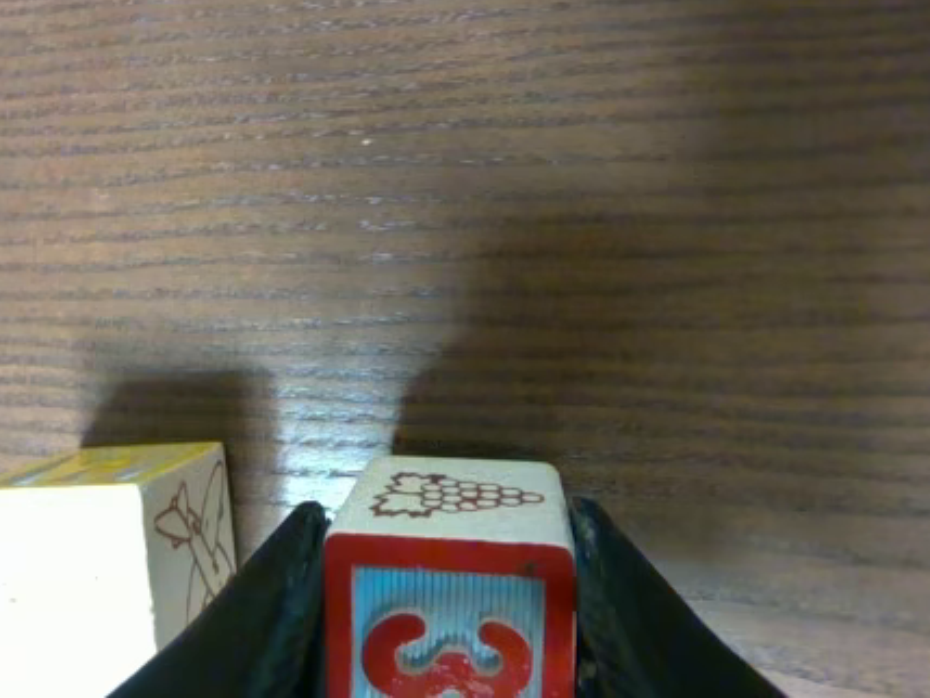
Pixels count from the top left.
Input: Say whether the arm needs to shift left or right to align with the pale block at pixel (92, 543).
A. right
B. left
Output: B. left
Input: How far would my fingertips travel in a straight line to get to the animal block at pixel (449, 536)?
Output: 2.3cm.
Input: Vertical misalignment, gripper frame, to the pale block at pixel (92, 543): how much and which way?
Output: Up: 0.3cm.
